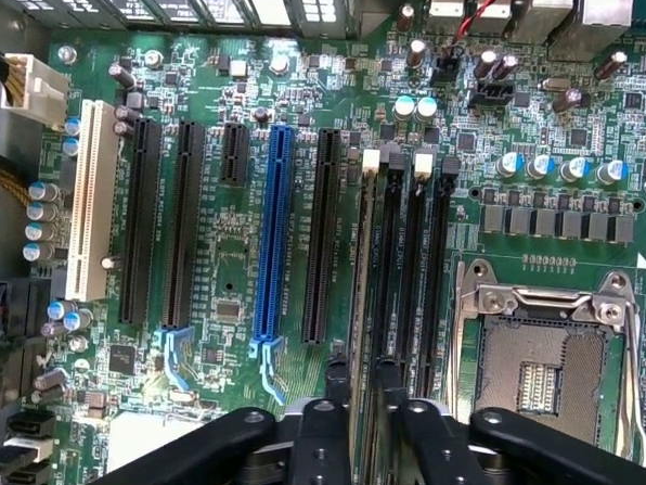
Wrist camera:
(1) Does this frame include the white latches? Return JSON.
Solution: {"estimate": true}
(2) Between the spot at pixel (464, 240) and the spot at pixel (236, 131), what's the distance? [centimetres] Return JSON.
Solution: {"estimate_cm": 10.7}
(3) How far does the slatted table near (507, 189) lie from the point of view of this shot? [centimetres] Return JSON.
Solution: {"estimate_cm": null}
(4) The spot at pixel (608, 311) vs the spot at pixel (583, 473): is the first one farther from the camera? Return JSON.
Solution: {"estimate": true}
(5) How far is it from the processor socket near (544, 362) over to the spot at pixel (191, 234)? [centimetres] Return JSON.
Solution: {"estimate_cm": 15.9}
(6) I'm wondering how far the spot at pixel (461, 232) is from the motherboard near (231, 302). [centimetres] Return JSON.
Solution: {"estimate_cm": 10.4}
